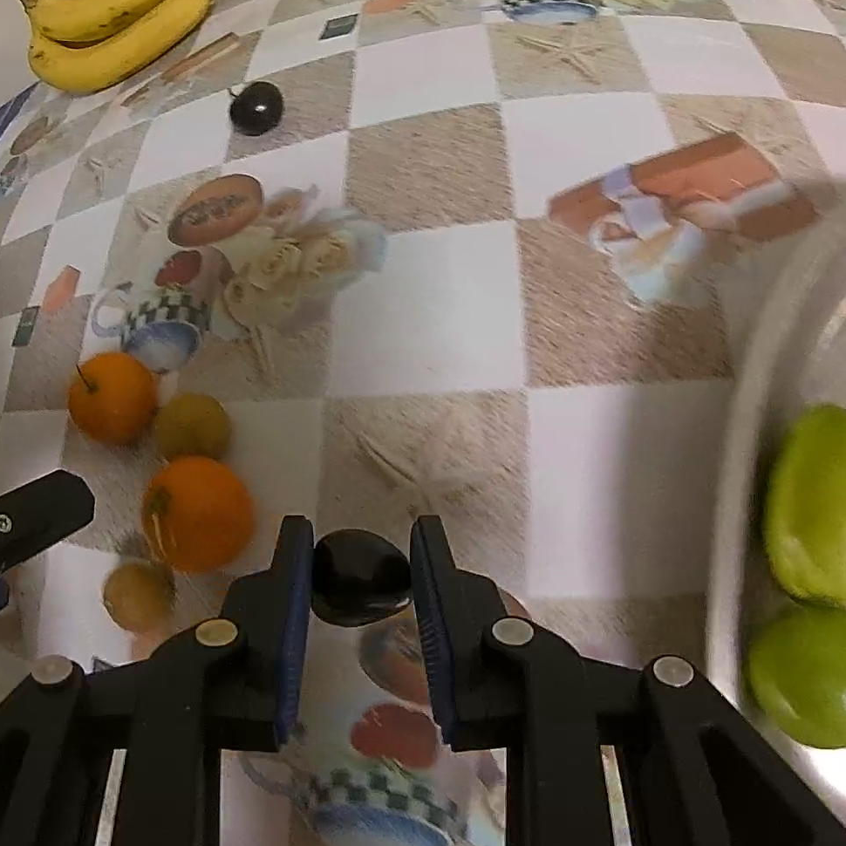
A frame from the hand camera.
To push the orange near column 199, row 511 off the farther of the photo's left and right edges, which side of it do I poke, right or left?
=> left
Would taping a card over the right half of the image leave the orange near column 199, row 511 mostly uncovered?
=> yes
